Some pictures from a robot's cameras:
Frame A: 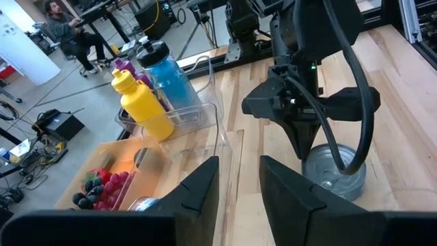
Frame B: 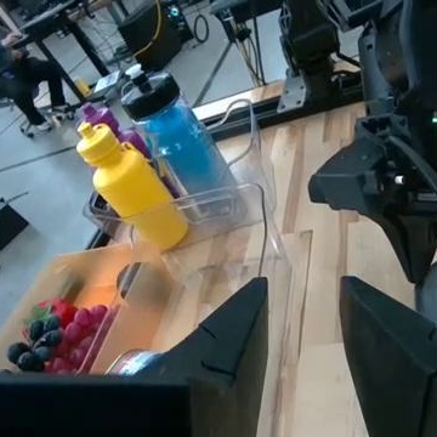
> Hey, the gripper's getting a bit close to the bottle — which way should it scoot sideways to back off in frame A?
right
